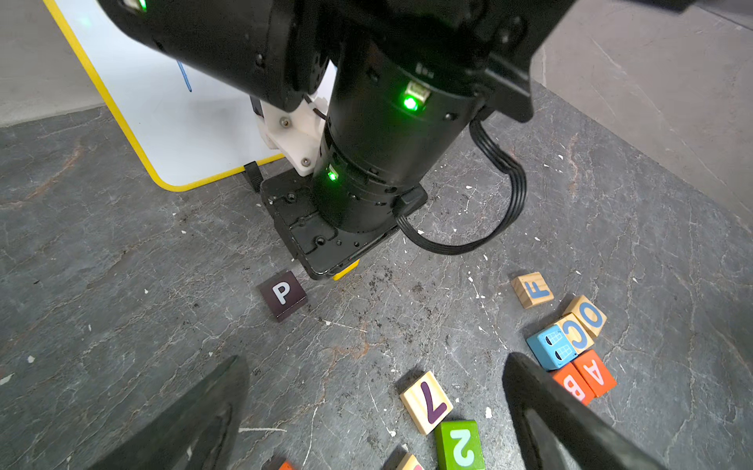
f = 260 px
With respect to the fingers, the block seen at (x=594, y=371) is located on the right.
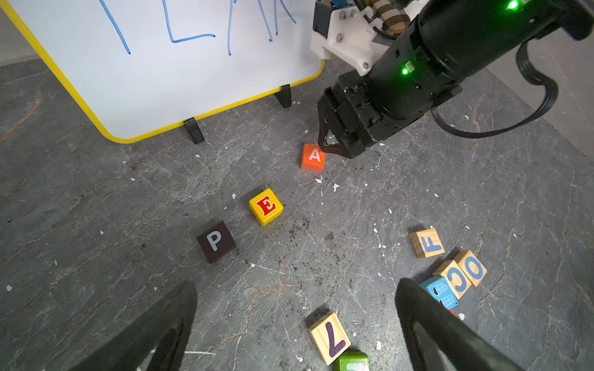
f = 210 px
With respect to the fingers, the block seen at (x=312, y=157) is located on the right.
